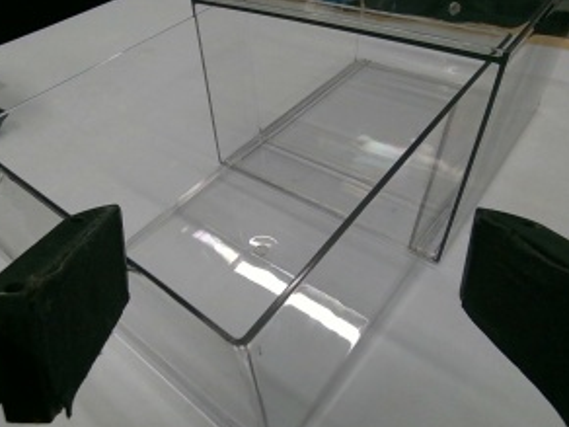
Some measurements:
<question>Tell me the distance between the camera and point 139,359. (in cm) A rough figure will do.</question>
<answer>19</answer>
<question>Is point 106,375 in excess of 50 cm from the lens? Return a boolean.</question>
<answer>false</answer>
<question>Is it more than 10 cm from the camera to point 180,232? Return a boolean.</question>
<answer>true</answer>
<question>Point 225,301 further away than point 566,186? Return a boolean.</question>
<answer>false</answer>
<question>What's the range from the camera to point 246,209 in cm? A rough figure will do.</question>
<answer>26</answer>
<question>Tell me how far it is between point 180,232 and point 225,301. (in cm) A rough figure will do.</question>
<answer>6</answer>
<question>I need the actual distance from point 566,186 to point 139,359, not the on-screen one. (in cm) A rough figure will do.</question>
<answer>26</answer>
<question>Distance of point 246,209 relative to point 106,375 in cm? A rough figure will do.</question>
<answer>12</answer>
